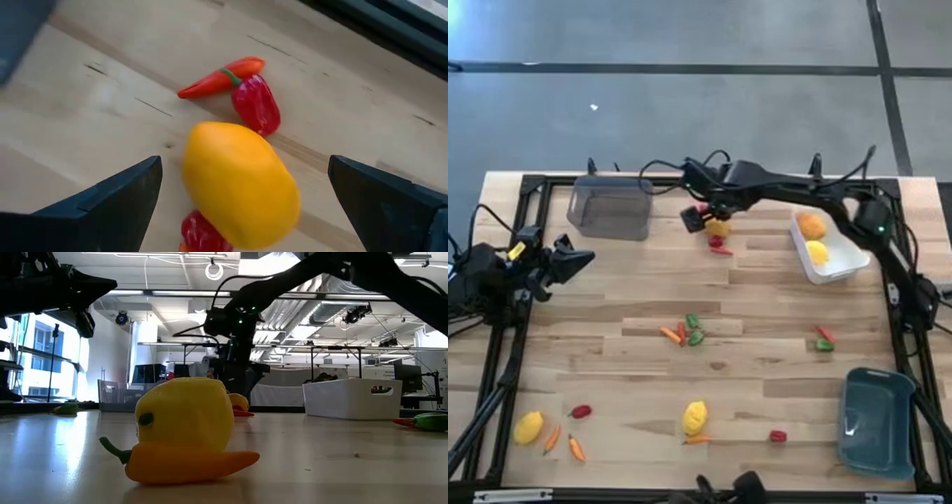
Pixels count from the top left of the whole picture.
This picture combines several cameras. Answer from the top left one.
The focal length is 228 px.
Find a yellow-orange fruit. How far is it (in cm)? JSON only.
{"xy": [241, 185], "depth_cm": 10.4}
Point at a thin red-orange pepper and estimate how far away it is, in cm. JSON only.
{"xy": [220, 79], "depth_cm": 14.2}
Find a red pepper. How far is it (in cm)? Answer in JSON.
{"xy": [255, 104], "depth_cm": 13.6}
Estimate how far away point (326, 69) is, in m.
0.15
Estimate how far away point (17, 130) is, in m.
0.15
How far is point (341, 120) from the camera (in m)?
0.15
